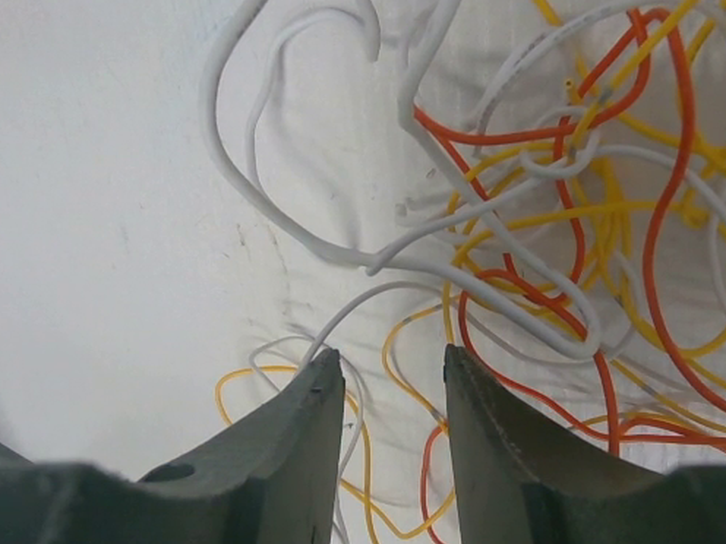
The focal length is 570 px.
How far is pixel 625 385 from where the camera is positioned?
0.463 ft

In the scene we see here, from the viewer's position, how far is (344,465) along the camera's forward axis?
0.227 meters

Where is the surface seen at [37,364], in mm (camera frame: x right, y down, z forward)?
(-219, 63, 394)

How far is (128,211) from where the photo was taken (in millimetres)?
250

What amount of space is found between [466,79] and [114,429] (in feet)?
1.035

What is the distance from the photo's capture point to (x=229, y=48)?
0.180 m

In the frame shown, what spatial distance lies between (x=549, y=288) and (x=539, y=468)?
0.076 m

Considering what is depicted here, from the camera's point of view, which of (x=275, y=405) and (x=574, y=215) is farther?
(x=574, y=215)

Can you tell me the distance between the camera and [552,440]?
0.083 metres

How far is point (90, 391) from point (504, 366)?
11.33 inches

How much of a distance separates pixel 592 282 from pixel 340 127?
8.2cm

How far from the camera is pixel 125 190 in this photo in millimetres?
246

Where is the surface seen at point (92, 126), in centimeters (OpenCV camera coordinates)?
(-11.0, -5.9, 24.1)

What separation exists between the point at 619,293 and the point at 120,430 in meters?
0.317

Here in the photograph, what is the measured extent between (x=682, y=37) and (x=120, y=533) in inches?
4.77

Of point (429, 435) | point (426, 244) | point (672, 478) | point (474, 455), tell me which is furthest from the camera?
point (429, 435)

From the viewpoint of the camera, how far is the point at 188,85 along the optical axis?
198 mm

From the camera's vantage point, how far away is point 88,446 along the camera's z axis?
397 mm

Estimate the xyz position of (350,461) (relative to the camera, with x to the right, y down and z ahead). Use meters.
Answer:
(-0.005, 0.075, 0.225)

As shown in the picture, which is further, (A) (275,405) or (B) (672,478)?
(A) (275,405)

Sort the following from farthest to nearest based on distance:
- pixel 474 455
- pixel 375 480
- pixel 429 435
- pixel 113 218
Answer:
pixel 113 218
pixel 375 480
pixel 429 435
pixel 474 455

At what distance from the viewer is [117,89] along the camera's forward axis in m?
0.222

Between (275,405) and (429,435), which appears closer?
(275,405)
